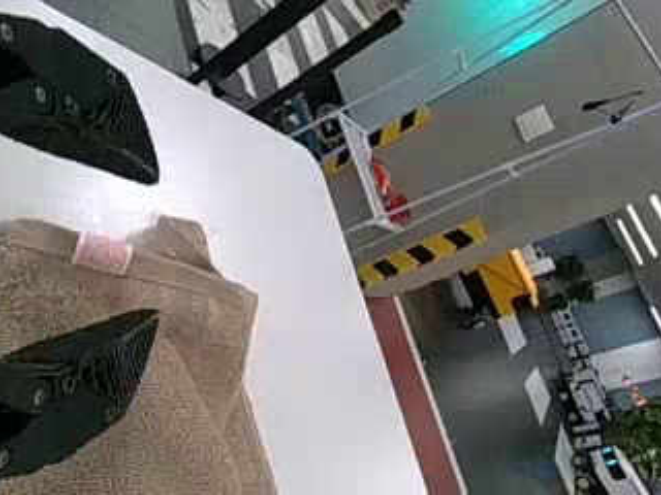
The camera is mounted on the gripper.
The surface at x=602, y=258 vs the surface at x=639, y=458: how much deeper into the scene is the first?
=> Approximately 6.46 m
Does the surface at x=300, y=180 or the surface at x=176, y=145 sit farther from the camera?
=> The surface at x=300, y=180
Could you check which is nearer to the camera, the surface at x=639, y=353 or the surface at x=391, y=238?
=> The surface at x=391, y=238
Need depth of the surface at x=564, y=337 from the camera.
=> Approximately 13.59 m
